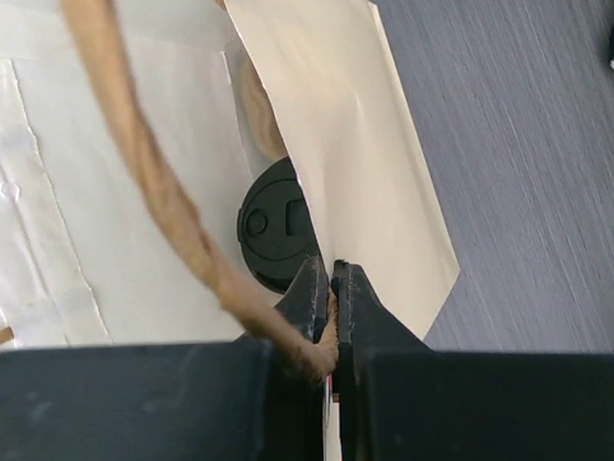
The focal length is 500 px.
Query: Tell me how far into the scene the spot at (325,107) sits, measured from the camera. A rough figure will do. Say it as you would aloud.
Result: Nineteen centimetres
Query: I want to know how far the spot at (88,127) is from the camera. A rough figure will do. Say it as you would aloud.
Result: Twenty-six centimetres
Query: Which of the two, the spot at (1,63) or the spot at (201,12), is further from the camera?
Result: The spot at (201,12)
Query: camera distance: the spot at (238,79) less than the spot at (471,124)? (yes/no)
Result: Yes
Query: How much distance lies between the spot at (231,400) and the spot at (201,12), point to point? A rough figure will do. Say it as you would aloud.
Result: Thirty centimetres
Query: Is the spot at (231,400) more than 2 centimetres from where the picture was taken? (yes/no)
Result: Yes
